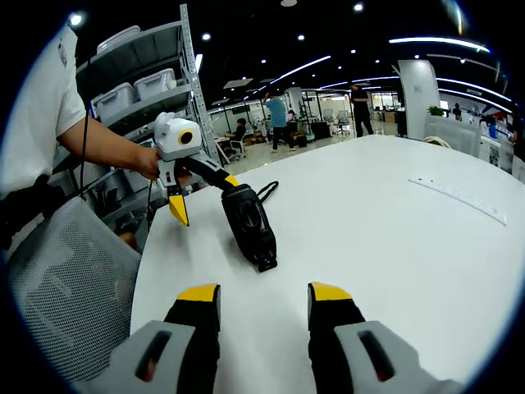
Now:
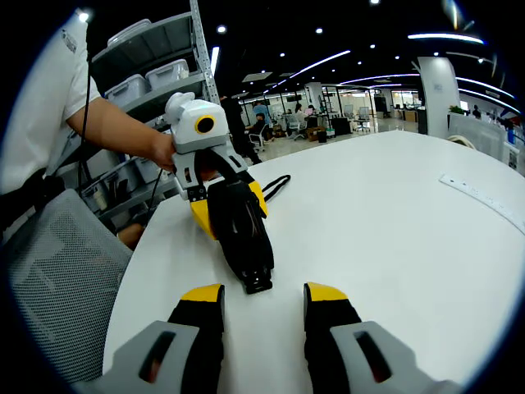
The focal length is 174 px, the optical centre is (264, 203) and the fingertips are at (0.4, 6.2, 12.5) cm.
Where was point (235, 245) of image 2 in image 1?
[248, 239]
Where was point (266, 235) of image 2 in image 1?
[271, 230]
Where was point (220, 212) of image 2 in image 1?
[234, 213]
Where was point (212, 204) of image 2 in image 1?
[226, 204]
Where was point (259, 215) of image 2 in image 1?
[264, 213]
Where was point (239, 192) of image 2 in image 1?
[249, 197]
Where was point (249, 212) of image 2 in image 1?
[258, 210]
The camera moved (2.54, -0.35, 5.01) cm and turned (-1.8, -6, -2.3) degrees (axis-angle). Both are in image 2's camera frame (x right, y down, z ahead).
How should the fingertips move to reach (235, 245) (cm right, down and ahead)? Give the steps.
In image 1: (248, 239)
Lens distortion: small
Without the rotation = (248, 239) rotated by (1.8, 6, 2.3) degrees = (265, 233)
Parallax in x = 265 - 235 = 30 px
Pixels from centre = 265 - 264 = 1 px
Depth = (focal length * move right - pixels from centre * move ahead) / parallax = (174 * 2.54 - 1 * 5.01) / 30 = (441.96 - 5.01) / 30 = 436.95 / 30 = 14.6 cm
Right of the camera ~ -2.5 cm
Down from the camera ~ 3.7 cm
Offset = (right, down, depth) - fingertips = (-2.5, 3.7, 14.6) - (0.4, 6.2, 12.5) = (-2.9, -2.5, 2.1) cm
Between the fingers? no
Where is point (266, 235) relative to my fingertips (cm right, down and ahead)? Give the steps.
In image 1: (271, 230)
Lens distortion: small
Without the rotation = (271, 230) rotated by (1.8, 6, 2.3) degrees = (288, 225)
Parallax in x = 288 - 266 = 22 px
Pixels from centre = 288 - 264 = 24 px
Depth = (focal length * move right - pixels from centre * move ahead) / parallax = (174 * 2.54 - 24 * 5.01) / 22 = (441.96 - 120.24) / 22 = 321.72 / 22 = 14.6 cm
Right of the camera = (x - centre x) * depth / focal length = (266 - 264) * 14.6 / 174 = 0.2 cm
Down from the camera = (y - centre y) * depth / focal length = (235 - 203) * 14.6 / 174 = 2.7 cm
Offset = (right, down, depth) - fingertips = (0.2, 2.7, 14.6) - (0.4, 6.2, 12.5) = (-0.2, -3.5, 2.1) cm
Between the fingers? no
